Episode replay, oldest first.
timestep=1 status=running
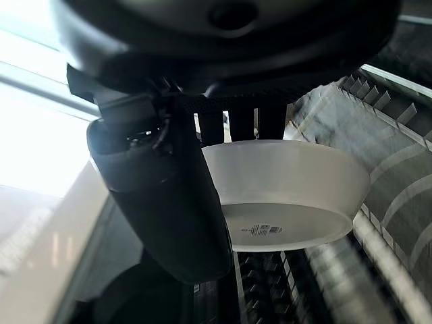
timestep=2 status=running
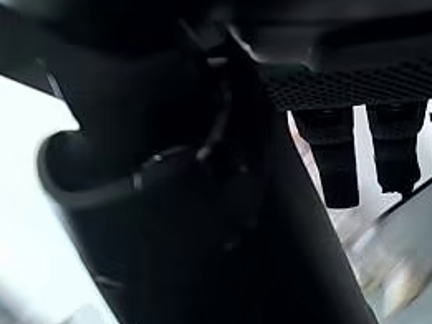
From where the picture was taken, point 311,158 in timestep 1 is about 10.6 centimetres away.
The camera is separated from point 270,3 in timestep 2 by 5.3 centimetres.
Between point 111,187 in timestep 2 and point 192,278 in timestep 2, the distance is 1.5 centimetres.
